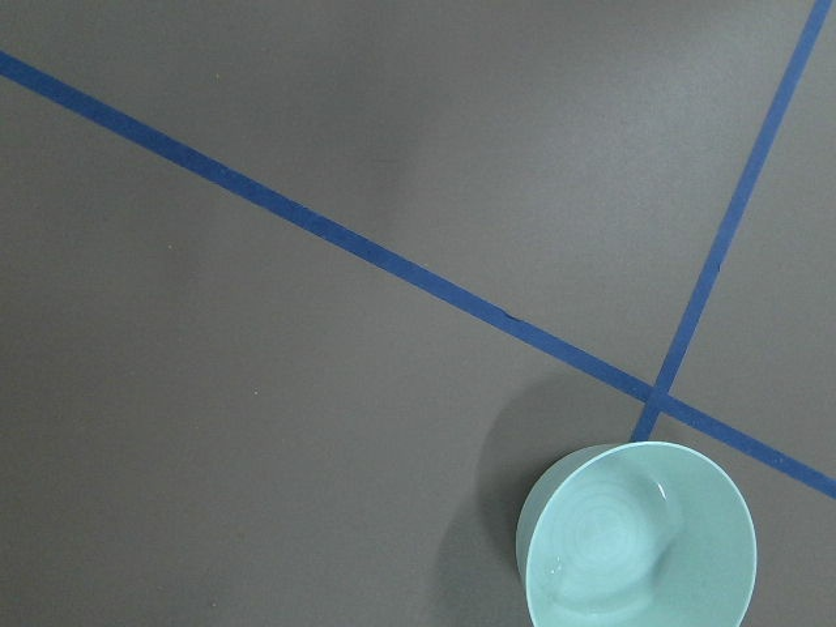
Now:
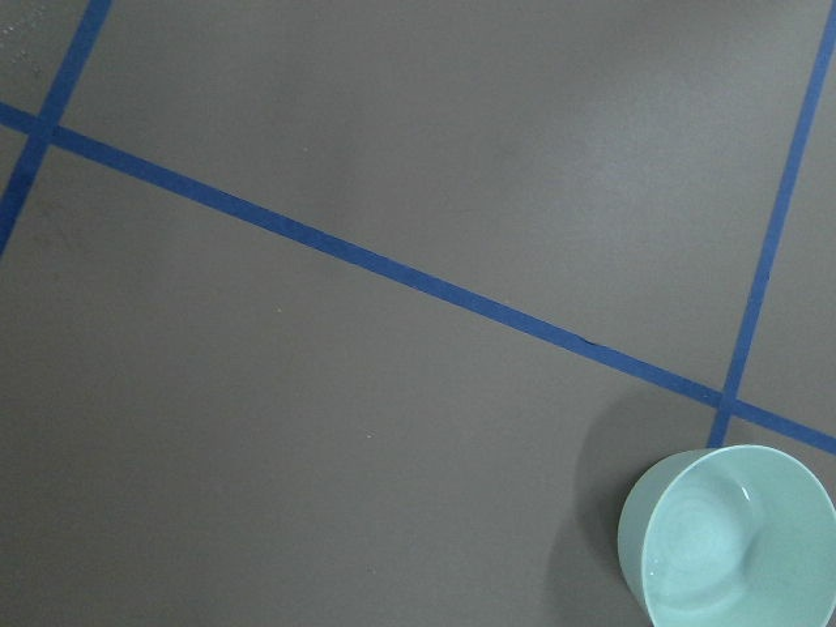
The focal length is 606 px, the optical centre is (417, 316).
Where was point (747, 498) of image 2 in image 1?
[665, 500]
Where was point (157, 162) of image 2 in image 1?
[50, 70]
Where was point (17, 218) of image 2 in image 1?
out of view
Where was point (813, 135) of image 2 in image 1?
[787, 118]
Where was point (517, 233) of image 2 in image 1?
[445, 189]
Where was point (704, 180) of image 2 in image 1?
[660, 155]
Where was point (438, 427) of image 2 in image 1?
[334, 390]
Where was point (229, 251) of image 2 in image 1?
[120, 175]
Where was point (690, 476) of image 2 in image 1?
[604, 471]
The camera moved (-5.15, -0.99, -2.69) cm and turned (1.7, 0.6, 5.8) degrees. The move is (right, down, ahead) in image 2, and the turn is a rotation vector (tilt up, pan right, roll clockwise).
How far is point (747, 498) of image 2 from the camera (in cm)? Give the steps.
Match in image 1: (665, 500)
Lens distortion: small
Without the rotation = (665, 500) rotated by (-1.7, -0.6, -5.8) degrees = (678, 493)
Shift in x = 678 − 747 = -69 px
Pixels from centre = 678 − 417 = 261 px
Depth = (focal length × move right − pixels from centre × move ahead) / shift = (606 × (-5.15) − 261 × (-2.69)) / (-69) = (-3120.9 − (-702.09)) / (-69) = -2418.81 / (-69) = 35.1 cm
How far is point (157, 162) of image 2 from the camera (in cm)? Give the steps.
Match in image 1: (50, 70)
Lens distortion: small
Without the rotation = (50, 70) rotated by (-1.7, -0.6, -5.8) degrees = (23, 127)
Shift in x = 23 − 157 = -134 px
Pixels from centre = 23 − 417 = -394 px
Depth = (focal length × move right − pixels from centre × move ahead) / shift = (606 × (-5.15) − (-394) × (-2.69)) / (-134) = (-3120.9 − 1059.86) / (-134) = -4180.76 / (-134) = 31.2 cm
